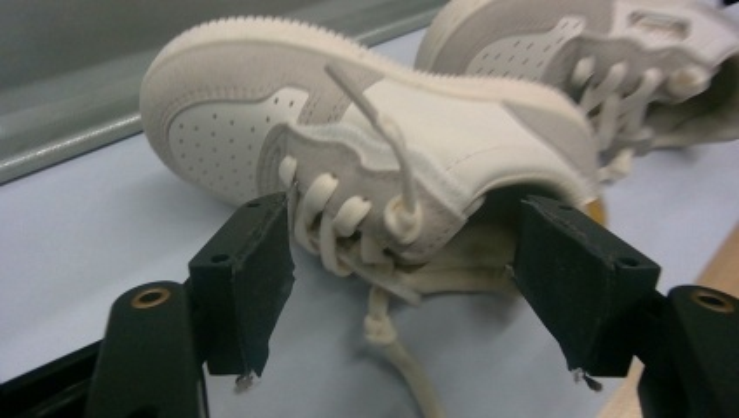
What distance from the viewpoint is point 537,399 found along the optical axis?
0.124 metres

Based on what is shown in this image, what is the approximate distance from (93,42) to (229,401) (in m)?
0.259

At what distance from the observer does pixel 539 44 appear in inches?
6.17

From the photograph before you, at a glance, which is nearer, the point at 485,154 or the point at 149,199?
the point at 485,154

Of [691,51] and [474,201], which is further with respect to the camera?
[691,51]

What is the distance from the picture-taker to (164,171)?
0.599 feet

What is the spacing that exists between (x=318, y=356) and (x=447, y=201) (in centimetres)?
7.6

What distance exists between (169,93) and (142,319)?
84 mm

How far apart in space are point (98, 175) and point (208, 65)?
0.107 m

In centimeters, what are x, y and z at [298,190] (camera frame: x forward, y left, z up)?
(11.0, 2.1, 0.5)

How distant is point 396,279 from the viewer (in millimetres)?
132

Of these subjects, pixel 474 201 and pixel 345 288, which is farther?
pixel 345 288

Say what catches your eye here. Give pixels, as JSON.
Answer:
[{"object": "loose lace", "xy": [396, 347]}]

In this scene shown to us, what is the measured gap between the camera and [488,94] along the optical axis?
9.6 cm

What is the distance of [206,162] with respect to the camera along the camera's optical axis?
0.425ft

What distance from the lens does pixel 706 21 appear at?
15.7 centimetres

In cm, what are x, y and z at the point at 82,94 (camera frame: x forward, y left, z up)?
(21.3, 16.3, 6.5)

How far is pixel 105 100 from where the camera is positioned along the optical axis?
210 mm
